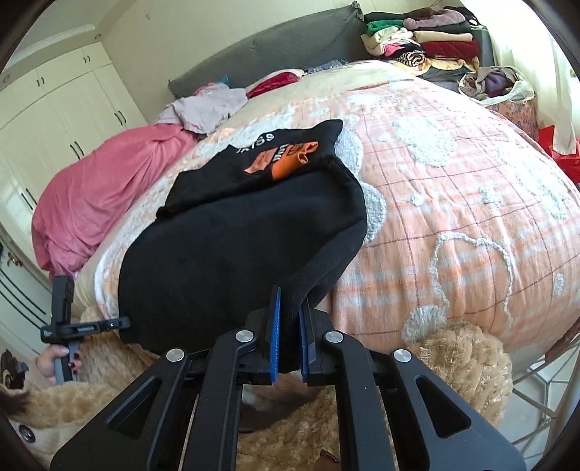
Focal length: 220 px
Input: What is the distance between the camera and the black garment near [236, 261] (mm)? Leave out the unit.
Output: 235
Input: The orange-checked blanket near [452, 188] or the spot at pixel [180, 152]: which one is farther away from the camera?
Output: spot at pixel [180, 152]
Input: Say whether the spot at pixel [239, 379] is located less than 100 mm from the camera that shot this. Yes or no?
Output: yes
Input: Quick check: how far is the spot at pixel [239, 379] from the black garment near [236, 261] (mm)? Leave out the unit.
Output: 181
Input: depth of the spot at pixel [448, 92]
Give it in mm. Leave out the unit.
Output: 374
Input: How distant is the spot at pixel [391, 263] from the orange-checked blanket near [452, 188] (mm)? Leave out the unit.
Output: 117
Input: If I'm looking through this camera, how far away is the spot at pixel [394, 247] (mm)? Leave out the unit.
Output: 177
